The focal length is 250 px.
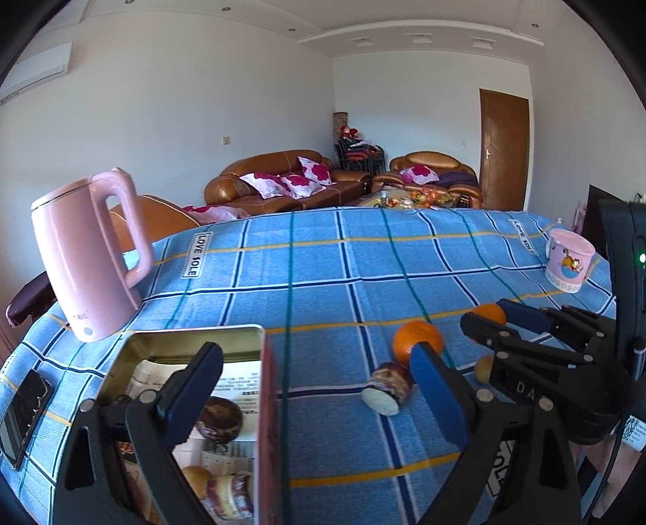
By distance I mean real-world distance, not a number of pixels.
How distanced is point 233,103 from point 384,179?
7.213ft

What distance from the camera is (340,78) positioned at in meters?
3.440

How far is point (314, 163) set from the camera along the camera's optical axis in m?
2.962

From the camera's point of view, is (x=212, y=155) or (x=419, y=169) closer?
(x=212, y=155)

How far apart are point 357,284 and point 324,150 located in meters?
4.079

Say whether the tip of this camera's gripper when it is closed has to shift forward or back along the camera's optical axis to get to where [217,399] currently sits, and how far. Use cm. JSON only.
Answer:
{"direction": "forward", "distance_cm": 2.7}

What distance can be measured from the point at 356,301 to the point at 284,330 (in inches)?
3.67

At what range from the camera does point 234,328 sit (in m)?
0.194

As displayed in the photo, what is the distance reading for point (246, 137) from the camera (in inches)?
98.75

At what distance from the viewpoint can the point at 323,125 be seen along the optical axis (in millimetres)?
3631

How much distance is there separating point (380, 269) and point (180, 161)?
2.409m

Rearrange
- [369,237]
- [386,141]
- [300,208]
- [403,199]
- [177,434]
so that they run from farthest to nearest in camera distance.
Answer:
[386,141]
[300,208]
[403,199]
[369,237]
[177,434]

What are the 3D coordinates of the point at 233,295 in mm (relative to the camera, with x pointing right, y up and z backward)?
(-108, -26, -311)

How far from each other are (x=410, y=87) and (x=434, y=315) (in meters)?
4.410

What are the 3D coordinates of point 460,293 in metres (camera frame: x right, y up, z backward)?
(0.190, -0.023, -0.285)

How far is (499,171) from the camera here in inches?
115.60

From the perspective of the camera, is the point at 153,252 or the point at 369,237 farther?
the point at 369,237

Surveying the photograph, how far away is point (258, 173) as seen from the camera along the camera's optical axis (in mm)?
2185

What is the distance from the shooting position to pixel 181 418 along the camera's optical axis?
0.219 feet

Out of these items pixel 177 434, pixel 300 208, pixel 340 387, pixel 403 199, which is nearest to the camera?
pixel 177 434

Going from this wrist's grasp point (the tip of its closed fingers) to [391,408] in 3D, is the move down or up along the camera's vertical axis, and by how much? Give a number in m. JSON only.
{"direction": "down", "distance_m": 0.061}

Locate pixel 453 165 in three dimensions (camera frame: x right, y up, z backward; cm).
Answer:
(203.0, 163.4, -298.1)

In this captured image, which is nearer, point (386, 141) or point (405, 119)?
point (405, 119)

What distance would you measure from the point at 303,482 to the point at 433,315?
218mm

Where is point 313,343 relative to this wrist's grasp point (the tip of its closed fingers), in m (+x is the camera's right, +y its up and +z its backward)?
(-0.002, -0.032, -0.108)

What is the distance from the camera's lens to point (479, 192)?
104.37 inches

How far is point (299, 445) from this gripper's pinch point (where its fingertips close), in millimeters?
91
